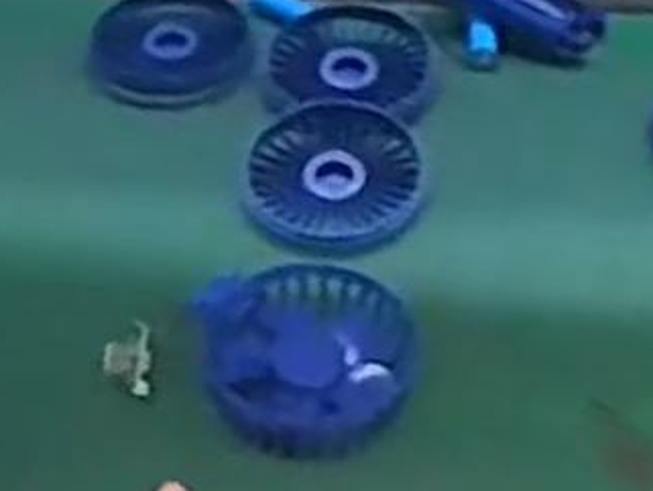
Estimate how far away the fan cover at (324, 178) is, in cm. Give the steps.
Edges: (244, 179), (426, 179)
Physical size ≈ 9.0 cm
Size in pixels = 426 - 244 = 182 px
Focal length ≈ 1590 px
Depth = focal length · physical size / size in pixels = 1590 · 9.0 / 182 = 78.6 cm
